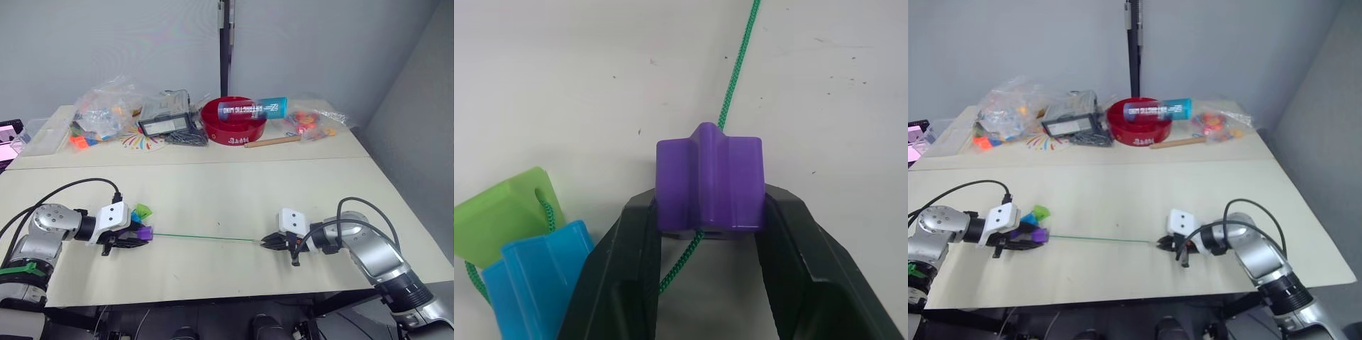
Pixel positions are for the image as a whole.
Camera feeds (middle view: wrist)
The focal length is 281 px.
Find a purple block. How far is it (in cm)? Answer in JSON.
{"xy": [709, 185], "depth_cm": 7.5}
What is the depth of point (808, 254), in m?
0.06
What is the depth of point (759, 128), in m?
0.11
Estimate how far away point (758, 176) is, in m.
0.08
